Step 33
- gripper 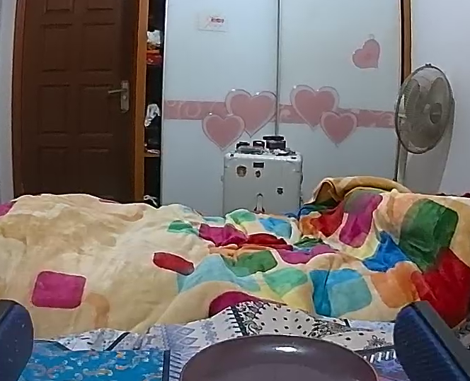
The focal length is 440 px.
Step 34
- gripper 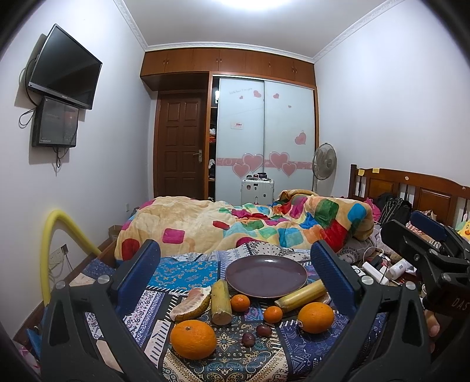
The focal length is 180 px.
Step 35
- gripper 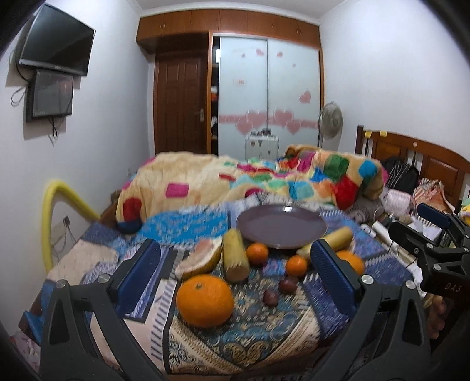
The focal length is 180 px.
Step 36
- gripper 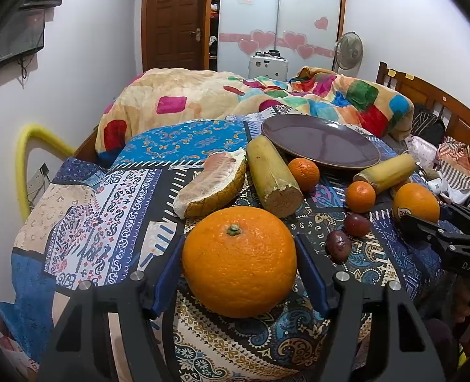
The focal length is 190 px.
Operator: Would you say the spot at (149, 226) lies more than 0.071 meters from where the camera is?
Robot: Yep.
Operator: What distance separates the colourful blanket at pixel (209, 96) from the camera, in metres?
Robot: Close to 0.54 meters.
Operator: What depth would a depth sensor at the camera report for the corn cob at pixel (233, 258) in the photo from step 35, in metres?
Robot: It's roughly 0.25 meters from the lens.
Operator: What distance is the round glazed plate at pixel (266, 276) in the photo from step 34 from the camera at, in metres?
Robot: Close to 0.40 meters.
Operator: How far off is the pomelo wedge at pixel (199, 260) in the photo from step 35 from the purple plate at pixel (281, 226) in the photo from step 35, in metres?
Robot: Around 0.20 meters.
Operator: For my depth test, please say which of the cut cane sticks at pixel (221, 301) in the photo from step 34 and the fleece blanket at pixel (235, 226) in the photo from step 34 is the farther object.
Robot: It's the fleece blanket.
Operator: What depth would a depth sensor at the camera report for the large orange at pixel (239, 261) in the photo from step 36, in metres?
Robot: 0.08 meters, roughly.
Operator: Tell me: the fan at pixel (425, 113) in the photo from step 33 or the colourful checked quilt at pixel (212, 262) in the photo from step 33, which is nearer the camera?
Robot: I'd say the colourful checked quilt.
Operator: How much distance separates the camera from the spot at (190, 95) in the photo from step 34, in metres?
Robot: It's roughly 2.62 meters from the lens.
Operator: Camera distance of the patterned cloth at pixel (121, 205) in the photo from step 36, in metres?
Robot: 0.17 meters.
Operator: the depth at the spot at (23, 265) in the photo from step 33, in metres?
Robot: Around 0.74 meters.
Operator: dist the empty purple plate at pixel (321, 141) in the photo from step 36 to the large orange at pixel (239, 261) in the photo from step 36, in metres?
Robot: 0.27 meters
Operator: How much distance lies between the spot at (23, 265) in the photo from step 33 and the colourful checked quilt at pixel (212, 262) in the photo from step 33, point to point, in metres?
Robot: Looks like 0.36 meters.
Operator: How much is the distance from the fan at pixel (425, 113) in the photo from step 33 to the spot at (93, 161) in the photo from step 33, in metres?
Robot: Around 2.02 meters, point to point.
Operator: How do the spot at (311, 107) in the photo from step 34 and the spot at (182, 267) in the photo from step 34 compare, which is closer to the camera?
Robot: The spot at (182, 267) in the photo from step 34 is closest.
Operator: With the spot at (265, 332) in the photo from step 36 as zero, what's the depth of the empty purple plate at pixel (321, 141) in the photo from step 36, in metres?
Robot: Roughly 0.19 meters farther from the camera.
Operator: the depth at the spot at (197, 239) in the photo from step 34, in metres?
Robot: Somewhere near 0.70 meters.
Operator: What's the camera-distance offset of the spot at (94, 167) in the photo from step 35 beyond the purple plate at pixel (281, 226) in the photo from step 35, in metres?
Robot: My estimate is 0.82 meters.
